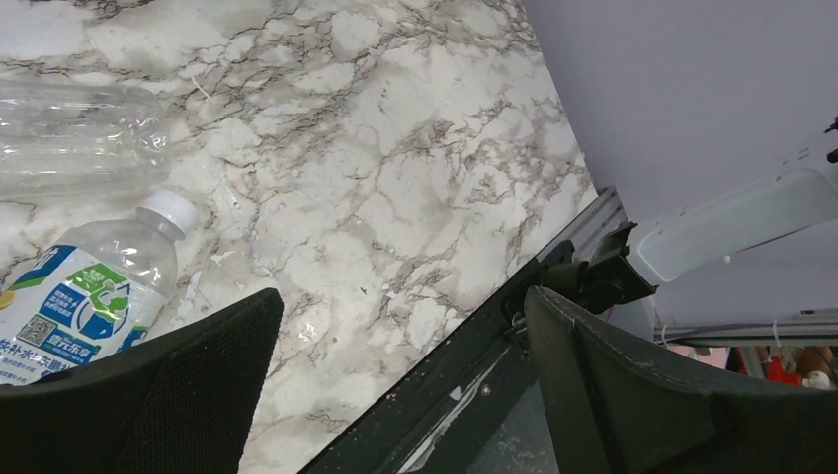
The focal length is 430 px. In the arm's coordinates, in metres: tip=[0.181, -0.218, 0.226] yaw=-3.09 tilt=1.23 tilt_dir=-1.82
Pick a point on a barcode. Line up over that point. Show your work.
Barcode: pixel (39, 328)
Spot straight below the gripper: (215, 324)
Error right in the image ≈ -0.097 m
Error up in the image ≈ -0.008 m
Image right, in the arm's axes = (cos(yaw), sin(yaw)) = (cos(-3.09), sin(-3.09)) = (-0.999, -0.052)
Image up, in the arm's axes = (-sin(yaw), cos(yaw)) = (0.052, -0.999)
Move = error right · image right + error up · image up = -0.097 · (-0.999, -0.052) + (-0.008) · (0.052, -0.999) = (0.096, 0.013) m
Goal = tip + move = (0.181, -0.218) + (0.096, 0.013) = (0.277, -0.205) m
Distance to move = √(0.096² + 0.013²) = 0.097 m
Lined up already (within 0.02 m)? 0.097 ≥ 0.02, so no
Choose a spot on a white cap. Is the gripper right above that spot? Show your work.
White cap: pixel (164, 202)
Spot straight below the gripper: (215, 324)
Error right in the image ≈ -0.050 m
Error up in the image ≈ 0.071 m
Image right, in the arm's axes = (cos(yaw), sin(yaw)) = (cos(-3.09), sin(-3.09)) = (-0.999, -0.052)
Image up, in the arm's axes = (-sin(yaw), cos(yaw)) = (0.052, -0.999)
Move = error right · image right + error up · image up = -0.050 · (-0.999, -0.052) + 0.071 · (0.052, -0.999) = (0.054, -0.068) m
Goal = tip + move = (0.181, -0.218) + (0.054, -0.068) = (0.235, -0.286) m
Distance to move = √(0.054² + (-0.068)²) = 0.087 m
Lined up (within 0.02 m)? 0.087 ≥ 0.02, so no
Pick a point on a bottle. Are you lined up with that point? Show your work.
Bottle: pixel (82, 132)
Spot straight below the gripper: (215, 324)
Error right in the image ≈ -0.097 m
Error up in the image ≈ 0.120 m
Image right, in the arm's axes = (cos(yaw), sin(yaw)) = (cos(-3.09), sin(-3.09)) = (-0.999, -0.052)
Image up, in the arm's axes = (-sin(yaw), cos(yaw)) = (0.052, -0.999)
Move = error right · image right + error up · image up = -0.097 · (-0.999, -0.052) + 0.120 · (0.052, -0.999) = (0.103, -0.115) m
Goal = tip + move = (0.181, -0.218) + (0.103, -0.115) = (0.284, -0.333) m
Distance to move = √(0.103² + (-0.115)²) = 0.154 m
Lined up (within 0.02 m)? 0.154 ≥ 0.02, so no
